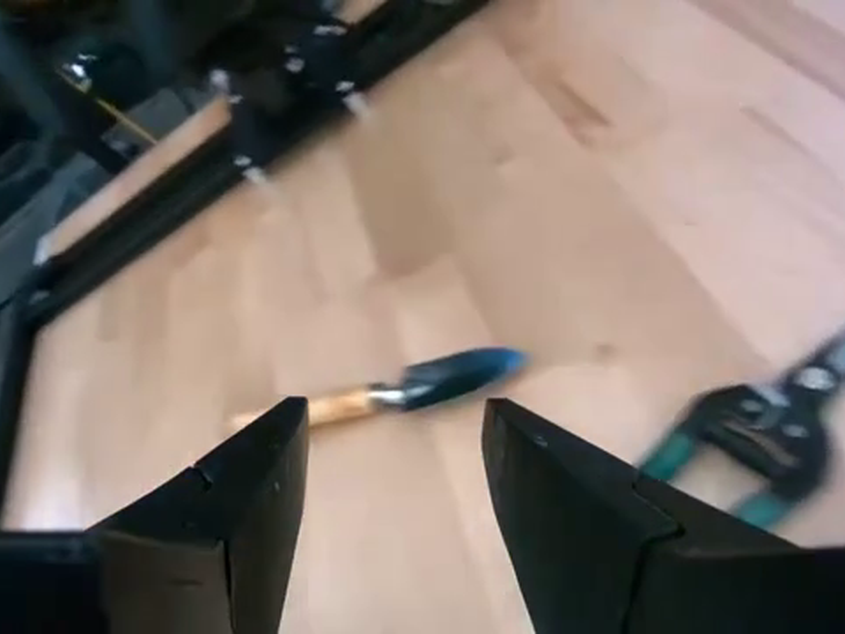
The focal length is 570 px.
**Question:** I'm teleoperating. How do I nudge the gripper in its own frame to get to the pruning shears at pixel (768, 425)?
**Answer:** The move that takes the tool tip to the pruning shears at pixel (768, 425), in its own frame, is 0.149 meters to the right, 0.053 meters down and 0.089 meters forward.

